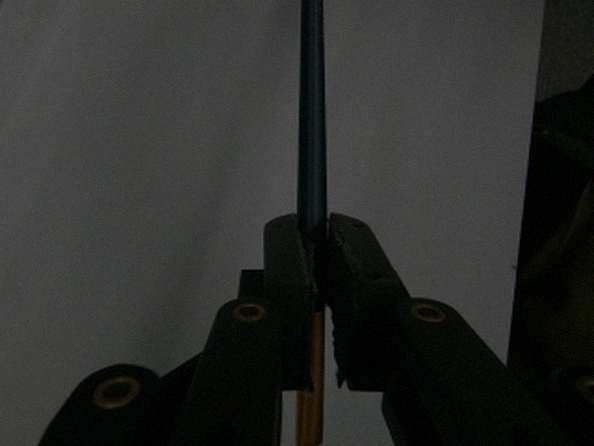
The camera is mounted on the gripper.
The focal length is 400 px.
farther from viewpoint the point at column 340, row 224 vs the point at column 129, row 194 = the point at column 129, row 194
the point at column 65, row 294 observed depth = 19 cm
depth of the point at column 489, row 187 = 22 cm
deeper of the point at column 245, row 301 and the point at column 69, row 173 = the point at column 69, row 173
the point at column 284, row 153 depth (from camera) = 22 cm
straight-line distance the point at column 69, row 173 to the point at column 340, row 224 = 17 cm
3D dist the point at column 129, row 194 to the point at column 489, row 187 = 19 cm
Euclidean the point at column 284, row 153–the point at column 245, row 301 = 15 cm
